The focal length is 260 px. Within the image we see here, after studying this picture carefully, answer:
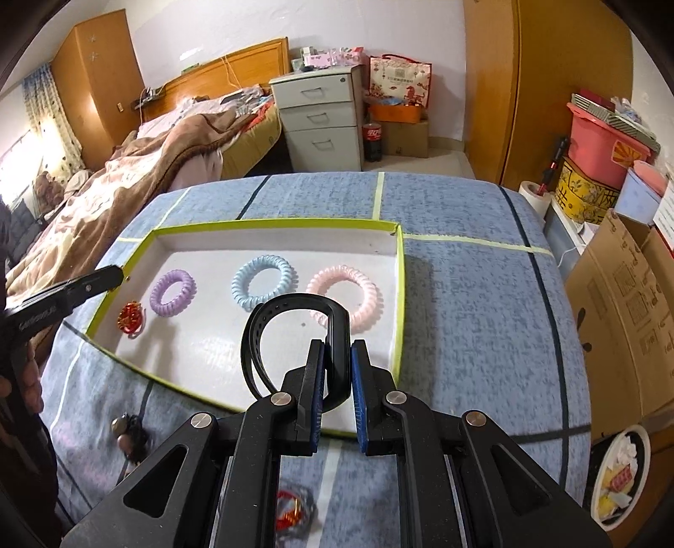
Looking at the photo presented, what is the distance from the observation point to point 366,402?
7.4cm

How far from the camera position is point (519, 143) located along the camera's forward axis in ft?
2.083

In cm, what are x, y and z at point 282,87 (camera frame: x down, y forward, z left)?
(-93.1, 95.5, 24.9)

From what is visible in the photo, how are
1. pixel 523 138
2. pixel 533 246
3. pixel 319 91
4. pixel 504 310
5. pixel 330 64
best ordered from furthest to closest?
1. pixel 330 64
2. pixel 319 91
3. pixel 523 138
4. pixel 533 246
5. pixel 504 310

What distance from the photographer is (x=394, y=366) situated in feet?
0.419

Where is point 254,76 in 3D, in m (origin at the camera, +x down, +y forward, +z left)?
(-1.308, 1.195, 0.513)

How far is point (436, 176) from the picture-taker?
0.943ft

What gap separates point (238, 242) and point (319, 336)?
0.130m

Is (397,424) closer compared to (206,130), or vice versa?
(397,424)

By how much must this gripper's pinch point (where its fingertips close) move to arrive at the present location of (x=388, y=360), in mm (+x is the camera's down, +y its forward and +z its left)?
(12, 28, -32)

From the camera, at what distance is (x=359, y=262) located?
21.5cm

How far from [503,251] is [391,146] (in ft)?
4.562

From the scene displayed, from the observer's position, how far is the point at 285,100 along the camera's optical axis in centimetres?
101.2

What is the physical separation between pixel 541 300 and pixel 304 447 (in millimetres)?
207

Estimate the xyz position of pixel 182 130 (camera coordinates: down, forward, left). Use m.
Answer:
(-0.572, 0.722, 0.573)

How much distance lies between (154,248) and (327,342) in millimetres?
263

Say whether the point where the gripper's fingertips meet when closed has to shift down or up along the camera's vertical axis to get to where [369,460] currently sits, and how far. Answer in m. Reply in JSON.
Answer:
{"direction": "down", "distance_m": 0.064}

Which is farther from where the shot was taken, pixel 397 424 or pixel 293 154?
pixel 293 154

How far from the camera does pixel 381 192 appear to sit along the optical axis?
0.273 meters

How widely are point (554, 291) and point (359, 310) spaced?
0.573 feet

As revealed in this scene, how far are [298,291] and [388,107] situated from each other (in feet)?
4.578

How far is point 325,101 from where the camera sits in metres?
1.001

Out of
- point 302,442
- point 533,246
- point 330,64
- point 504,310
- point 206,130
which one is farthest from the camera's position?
point 330,64

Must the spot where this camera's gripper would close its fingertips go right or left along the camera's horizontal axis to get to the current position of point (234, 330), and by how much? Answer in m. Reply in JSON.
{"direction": "left", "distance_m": 0.078}

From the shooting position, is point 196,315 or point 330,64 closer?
point 196,315

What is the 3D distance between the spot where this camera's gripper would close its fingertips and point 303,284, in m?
0.089

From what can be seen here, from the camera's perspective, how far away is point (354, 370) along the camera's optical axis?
9.4 cm
